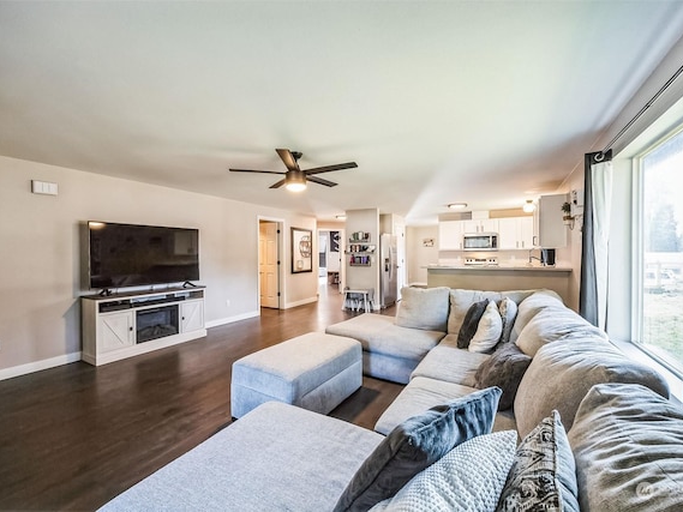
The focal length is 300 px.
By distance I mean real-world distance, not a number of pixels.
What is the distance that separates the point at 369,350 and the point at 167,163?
311 cm

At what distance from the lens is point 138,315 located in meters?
3.98

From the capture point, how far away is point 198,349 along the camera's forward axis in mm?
4139

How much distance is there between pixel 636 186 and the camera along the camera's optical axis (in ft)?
7.84

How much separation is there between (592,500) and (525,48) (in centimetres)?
193

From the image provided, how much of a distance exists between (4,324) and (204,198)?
2.96 meters

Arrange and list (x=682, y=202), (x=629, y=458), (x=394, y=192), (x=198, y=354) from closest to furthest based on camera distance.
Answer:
(x=629, y=458) → (x=682, y=202) → (x=198, y=354) → (x=394, y=192)

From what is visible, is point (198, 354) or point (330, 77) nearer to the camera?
point (330, 77)

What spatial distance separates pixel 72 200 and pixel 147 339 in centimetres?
199

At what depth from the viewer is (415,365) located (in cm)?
291

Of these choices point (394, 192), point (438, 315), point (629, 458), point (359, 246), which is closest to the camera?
point (629, 458)

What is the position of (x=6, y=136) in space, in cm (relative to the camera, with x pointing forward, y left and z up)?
(271, 303, 108)

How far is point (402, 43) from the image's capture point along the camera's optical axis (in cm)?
155

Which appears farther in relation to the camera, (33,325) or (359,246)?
(359,246)

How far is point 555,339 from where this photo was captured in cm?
171

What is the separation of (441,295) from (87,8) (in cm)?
339

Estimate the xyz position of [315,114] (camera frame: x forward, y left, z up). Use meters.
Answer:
(2.31, 0.20, 1.09)

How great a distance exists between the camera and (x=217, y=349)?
4.13m

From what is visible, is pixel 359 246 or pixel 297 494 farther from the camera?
pixel 359 246

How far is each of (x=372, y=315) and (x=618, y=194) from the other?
2715 millimetres

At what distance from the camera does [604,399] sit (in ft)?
3.13

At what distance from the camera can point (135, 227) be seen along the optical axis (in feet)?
13.6

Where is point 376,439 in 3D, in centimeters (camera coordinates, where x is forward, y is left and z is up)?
(139, -16, -85)
